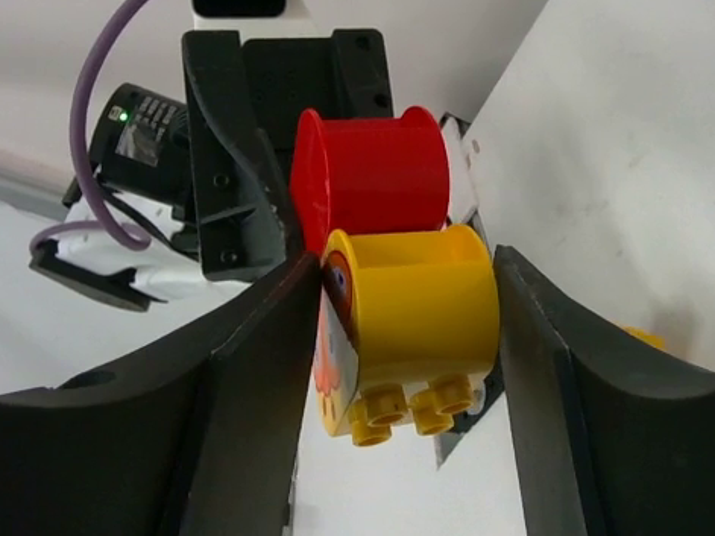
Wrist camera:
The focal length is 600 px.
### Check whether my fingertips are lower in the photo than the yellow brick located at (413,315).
No.

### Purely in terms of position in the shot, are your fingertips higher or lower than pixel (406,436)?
The fingertips are higher in the shot.

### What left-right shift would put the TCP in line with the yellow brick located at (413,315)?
Close to 2 mm right.

